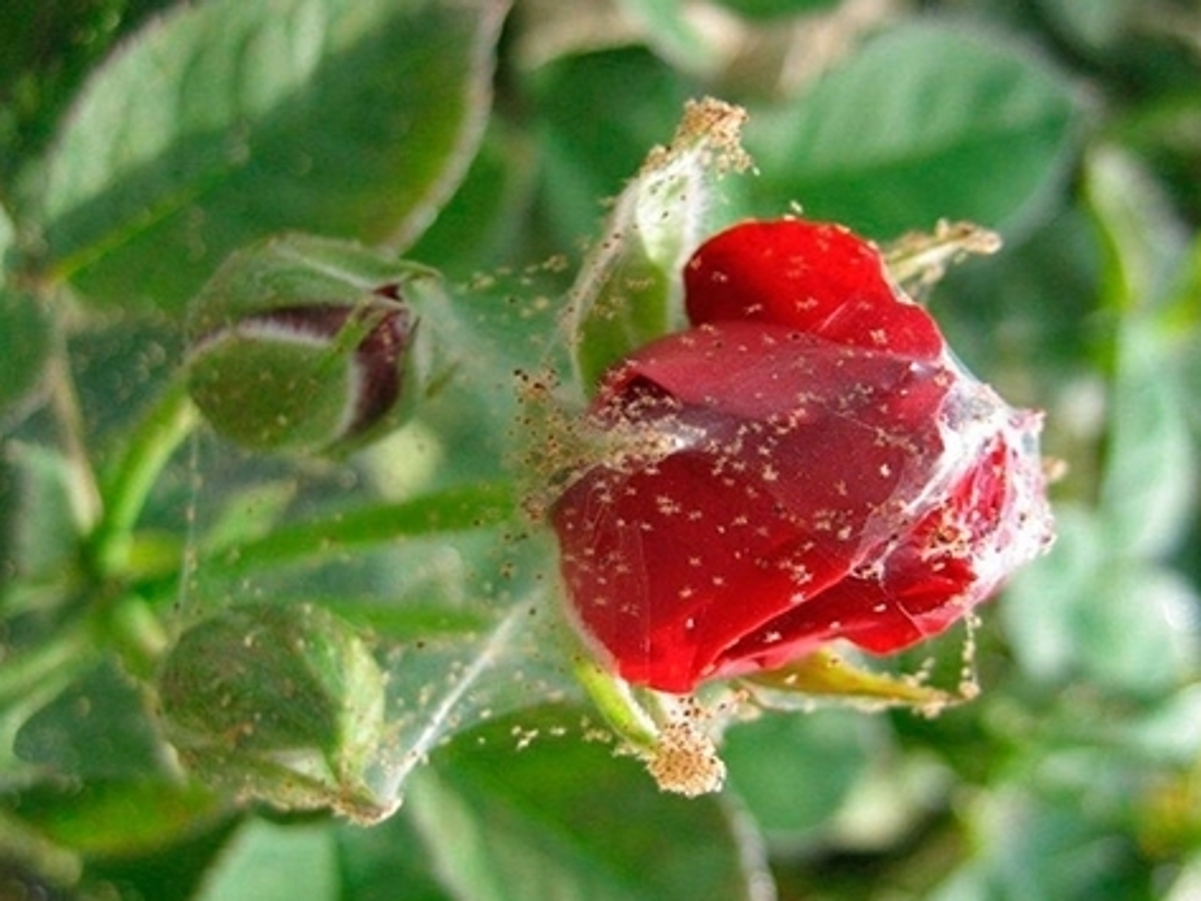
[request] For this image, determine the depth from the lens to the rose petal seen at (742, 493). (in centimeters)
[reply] ~14.6cm
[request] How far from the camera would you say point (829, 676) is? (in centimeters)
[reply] ~15.9cm
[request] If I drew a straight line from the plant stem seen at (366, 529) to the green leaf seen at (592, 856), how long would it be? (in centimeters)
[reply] ~4.7cm
